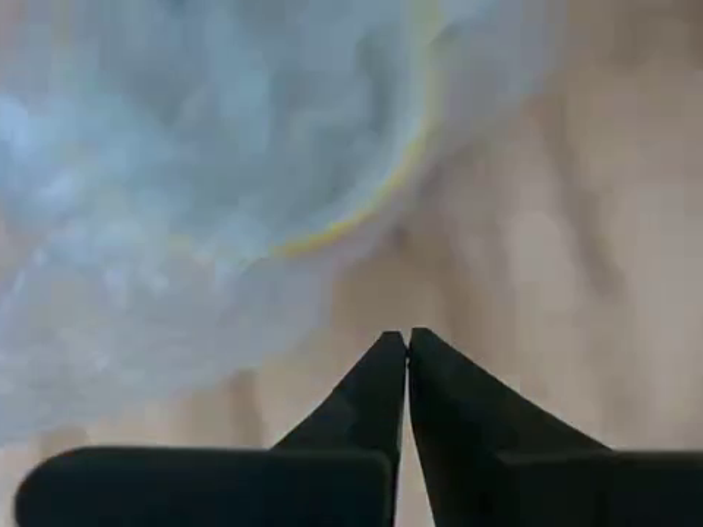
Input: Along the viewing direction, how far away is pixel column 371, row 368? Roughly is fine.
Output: Pixel column 371, row 368 sits about 8 centimetres away.
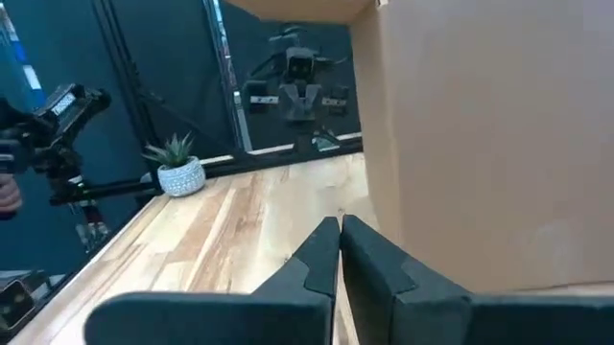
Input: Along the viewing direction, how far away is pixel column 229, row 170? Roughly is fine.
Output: Pixel column 229, row 170 sits about 76 centimetres away.
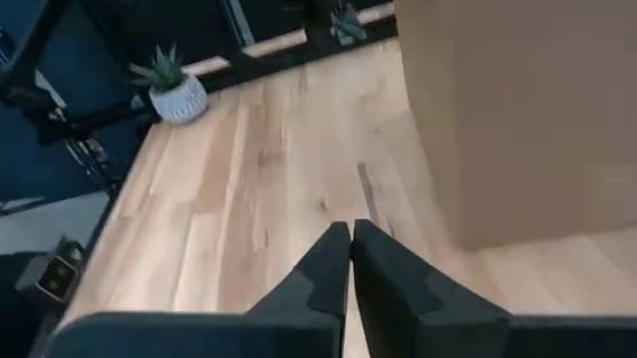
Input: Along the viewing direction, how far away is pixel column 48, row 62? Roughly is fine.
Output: Pixel column 48, row 62 sits about 71 centimetres away.
